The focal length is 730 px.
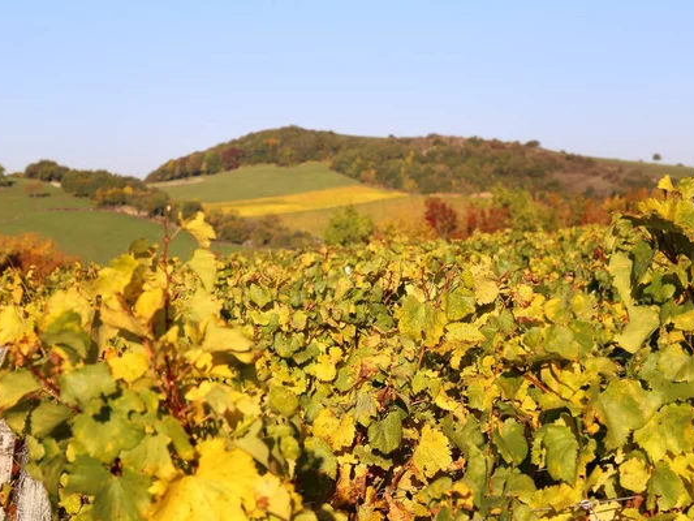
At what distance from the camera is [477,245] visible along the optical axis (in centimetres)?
1220

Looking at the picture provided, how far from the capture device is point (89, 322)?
1567mm

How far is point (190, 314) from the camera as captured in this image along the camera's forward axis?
160 centimetres

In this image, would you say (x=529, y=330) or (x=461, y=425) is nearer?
(x=529, y=330)

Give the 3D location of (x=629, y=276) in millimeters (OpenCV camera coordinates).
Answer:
(937, 54, 2457)

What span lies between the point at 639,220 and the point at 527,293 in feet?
2.03

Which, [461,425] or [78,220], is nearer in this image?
[461,425]

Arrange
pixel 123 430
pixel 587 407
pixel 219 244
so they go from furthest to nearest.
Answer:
pixel 219 244 → pixel 587 407 → pixel 123 430

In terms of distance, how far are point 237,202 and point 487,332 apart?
7031 cm

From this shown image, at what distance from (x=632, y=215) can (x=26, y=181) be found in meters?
67.8

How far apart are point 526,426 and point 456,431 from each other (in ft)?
0.89

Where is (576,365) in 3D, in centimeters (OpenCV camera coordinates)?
(68, 31, 220)

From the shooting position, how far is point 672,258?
2.44 metres

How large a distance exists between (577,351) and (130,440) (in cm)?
128

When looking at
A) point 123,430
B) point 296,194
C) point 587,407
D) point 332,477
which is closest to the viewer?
point 123,430

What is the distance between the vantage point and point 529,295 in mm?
2844

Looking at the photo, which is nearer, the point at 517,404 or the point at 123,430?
the point at 123,430

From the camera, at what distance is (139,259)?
60.5 inches

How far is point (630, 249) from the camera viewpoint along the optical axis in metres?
2.53

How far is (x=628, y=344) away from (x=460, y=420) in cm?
78

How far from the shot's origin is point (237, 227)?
1987 inches

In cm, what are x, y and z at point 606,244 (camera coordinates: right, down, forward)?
(93, -6, 266)

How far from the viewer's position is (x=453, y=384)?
2938 mm
